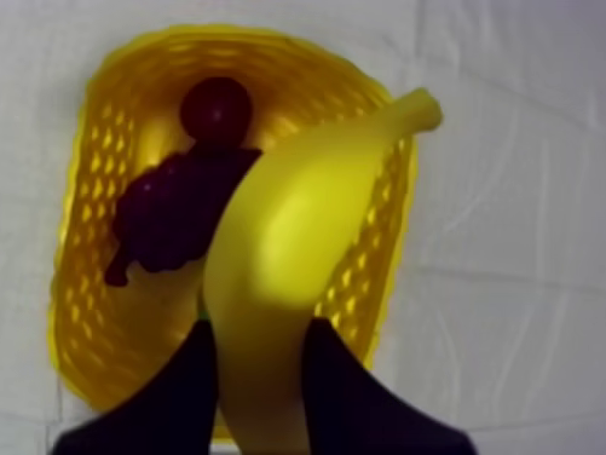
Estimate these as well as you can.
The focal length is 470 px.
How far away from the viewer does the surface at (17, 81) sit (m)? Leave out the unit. 0.268
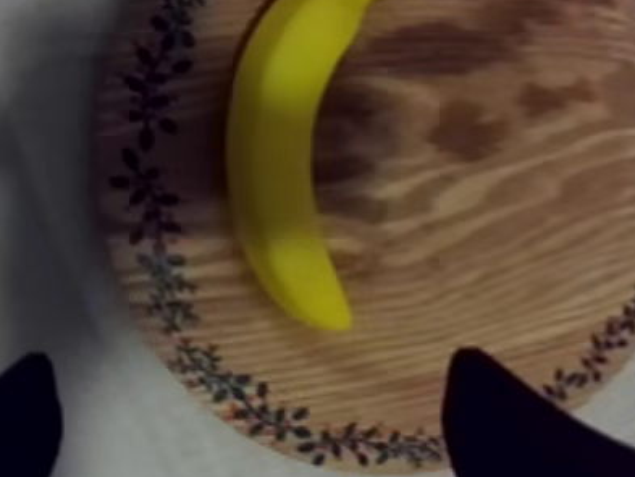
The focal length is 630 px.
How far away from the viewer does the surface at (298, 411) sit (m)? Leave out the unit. 0.273
